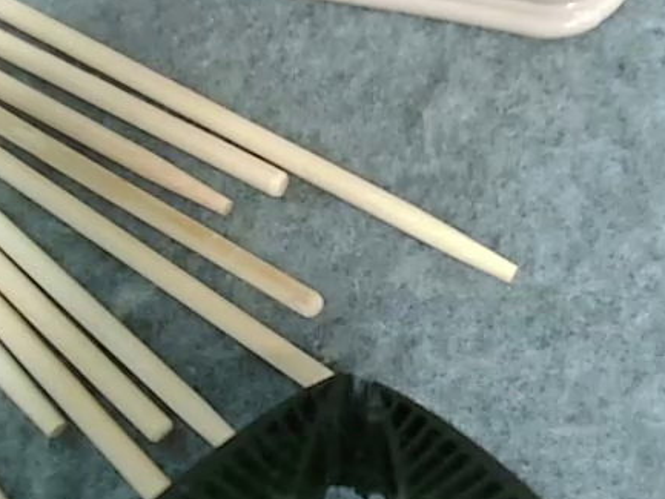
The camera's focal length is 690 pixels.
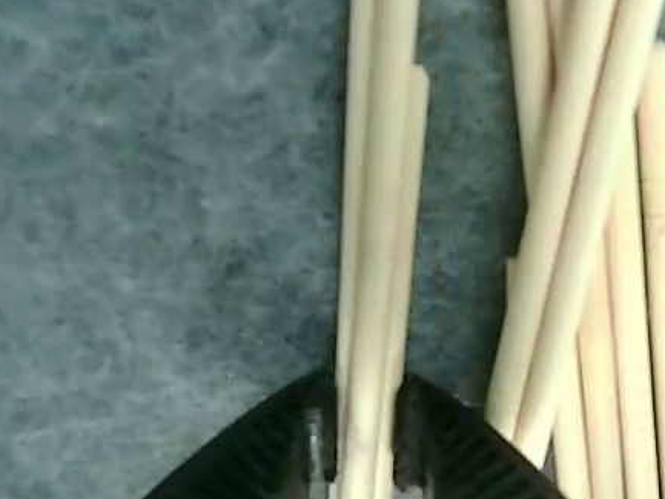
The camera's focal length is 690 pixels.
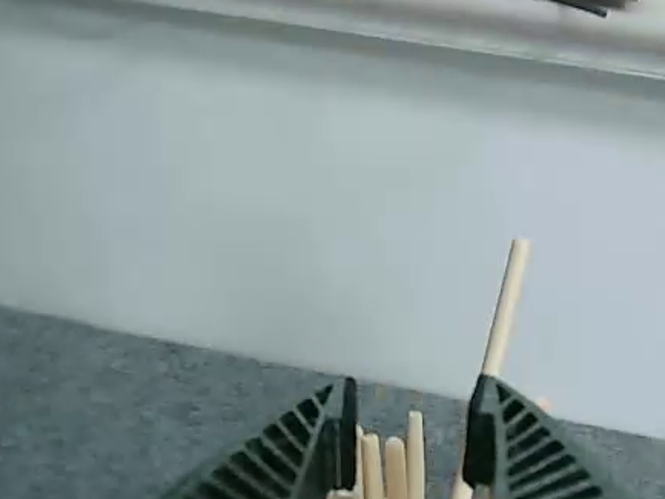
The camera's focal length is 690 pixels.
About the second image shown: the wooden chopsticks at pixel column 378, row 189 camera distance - 11 cm.
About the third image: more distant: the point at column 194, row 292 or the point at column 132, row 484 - The point at column 194, row 292.
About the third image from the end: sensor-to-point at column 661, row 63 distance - 14 cm.
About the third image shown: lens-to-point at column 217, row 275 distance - 50 cm.
